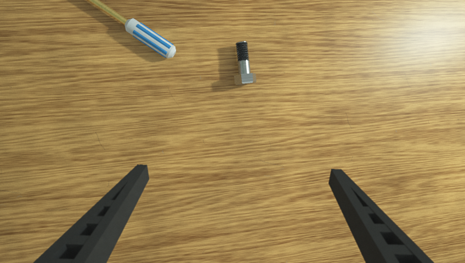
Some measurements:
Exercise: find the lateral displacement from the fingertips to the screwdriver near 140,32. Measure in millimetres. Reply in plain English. The left/right gap between the gripper fingers and the screwdriver near 140,32 measures 89mm to the left.
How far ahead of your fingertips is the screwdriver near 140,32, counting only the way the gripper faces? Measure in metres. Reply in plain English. The forward distance from the fingertips along the tool axis to the screwdriver near 140,32 is 0.154m.
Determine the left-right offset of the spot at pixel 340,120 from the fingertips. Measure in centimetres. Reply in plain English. Lining my fingers up with the spot at pixel 340,120 takes a sideways move of 10.9cm to the right.
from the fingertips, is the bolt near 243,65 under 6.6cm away No
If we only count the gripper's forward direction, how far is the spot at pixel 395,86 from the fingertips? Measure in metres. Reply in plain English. Ignoring sideways offset, the spot at pixel 395,86 is ahead of the fingertips along the gripper's pointing direction by 0.195m.
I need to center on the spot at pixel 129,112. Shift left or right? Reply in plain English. From the hand's current position, the spot at pixel 129,112 is to the left.
